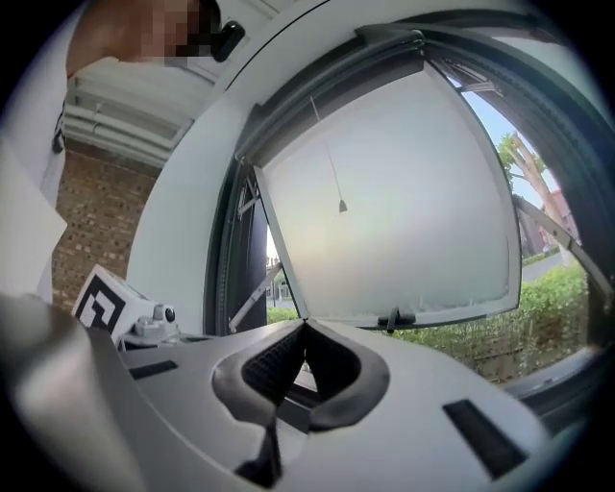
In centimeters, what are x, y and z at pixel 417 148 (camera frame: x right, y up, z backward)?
(31.1, 27.8, -30.0)

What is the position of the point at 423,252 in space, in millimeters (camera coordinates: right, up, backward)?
(326, -12, -341)

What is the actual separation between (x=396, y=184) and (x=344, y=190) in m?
0.160

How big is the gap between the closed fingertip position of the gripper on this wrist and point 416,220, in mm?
412

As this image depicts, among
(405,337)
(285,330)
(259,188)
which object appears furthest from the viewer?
(405,337)

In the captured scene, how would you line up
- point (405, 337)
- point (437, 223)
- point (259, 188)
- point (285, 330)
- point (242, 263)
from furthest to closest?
point (405, 337), point (259, 188), point (242, 263), point (437, 223), point (285, 330)

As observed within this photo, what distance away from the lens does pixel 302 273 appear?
60.1 centimetres

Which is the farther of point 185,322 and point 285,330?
point 185,322

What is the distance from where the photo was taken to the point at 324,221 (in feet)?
1.663

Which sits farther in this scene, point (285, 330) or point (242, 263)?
point (242, 263)

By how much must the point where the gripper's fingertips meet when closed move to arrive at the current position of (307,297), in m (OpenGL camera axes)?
(0.011, -0.159, -0.501)

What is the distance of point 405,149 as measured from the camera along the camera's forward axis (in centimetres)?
32.0

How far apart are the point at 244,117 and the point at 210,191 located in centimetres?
68.2

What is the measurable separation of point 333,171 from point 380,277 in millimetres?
378

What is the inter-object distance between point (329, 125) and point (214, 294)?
0.691m

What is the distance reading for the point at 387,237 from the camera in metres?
0.396

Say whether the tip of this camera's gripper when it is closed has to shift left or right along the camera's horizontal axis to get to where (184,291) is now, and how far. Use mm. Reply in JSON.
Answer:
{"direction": "left", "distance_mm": 365}

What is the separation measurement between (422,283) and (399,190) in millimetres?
275

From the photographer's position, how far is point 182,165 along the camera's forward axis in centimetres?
41.4

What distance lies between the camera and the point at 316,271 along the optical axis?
557mm

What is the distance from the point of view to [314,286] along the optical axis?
1.882 ft

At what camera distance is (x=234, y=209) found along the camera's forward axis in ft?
1.625

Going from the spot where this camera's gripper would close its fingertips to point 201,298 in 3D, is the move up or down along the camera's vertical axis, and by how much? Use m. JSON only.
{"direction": "down", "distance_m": 0.109}

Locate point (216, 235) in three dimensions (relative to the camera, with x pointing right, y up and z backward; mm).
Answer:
(-312, 43, -462)

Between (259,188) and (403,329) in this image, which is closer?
(403,329)

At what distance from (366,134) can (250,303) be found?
2.229ft

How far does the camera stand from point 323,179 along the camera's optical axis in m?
0.480
